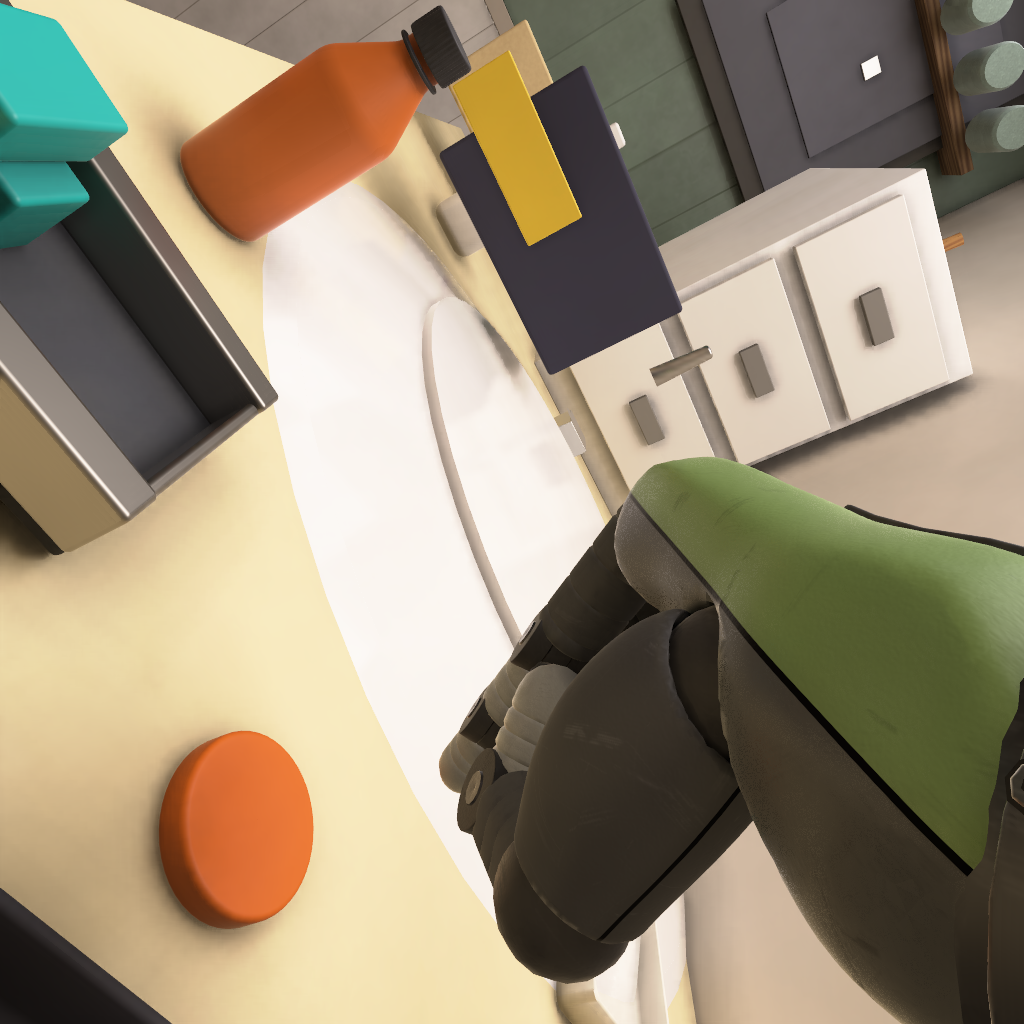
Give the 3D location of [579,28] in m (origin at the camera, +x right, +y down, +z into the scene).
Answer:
(0.165, -1.183, 1.649)

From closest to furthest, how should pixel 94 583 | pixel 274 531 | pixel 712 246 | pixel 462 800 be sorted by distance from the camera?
pixel 462 800 < pixel 94 583 < pixel 274 531 < pixel 712 246

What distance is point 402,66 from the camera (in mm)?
302

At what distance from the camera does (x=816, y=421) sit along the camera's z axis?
3.519ft

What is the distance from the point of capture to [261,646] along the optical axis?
0.241 meters

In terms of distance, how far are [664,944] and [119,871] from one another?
450mm

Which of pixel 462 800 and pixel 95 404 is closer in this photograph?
pixel 462 800

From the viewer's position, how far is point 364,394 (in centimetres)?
37.7

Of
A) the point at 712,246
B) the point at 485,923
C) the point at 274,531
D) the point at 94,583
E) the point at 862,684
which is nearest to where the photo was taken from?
the point at 862,684

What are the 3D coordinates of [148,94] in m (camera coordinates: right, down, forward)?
(-0.173, -0.199, 0.321)

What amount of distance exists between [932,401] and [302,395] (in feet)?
3.522

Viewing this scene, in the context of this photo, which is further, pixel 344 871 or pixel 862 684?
pixel 344 871

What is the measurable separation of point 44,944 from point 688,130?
2.001 metres

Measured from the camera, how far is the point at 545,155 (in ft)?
1.756

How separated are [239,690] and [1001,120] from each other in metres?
1.924

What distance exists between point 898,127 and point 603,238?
1538 millimetres

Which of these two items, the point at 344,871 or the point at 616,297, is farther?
the point at 616,297

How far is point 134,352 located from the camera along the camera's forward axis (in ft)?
0.733

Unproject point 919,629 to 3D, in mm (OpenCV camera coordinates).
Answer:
(37, 11, 62)

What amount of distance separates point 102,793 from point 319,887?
84mm

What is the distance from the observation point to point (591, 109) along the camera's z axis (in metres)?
0.559

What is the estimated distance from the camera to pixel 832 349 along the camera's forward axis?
102.0cm

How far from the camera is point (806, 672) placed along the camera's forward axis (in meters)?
0.067
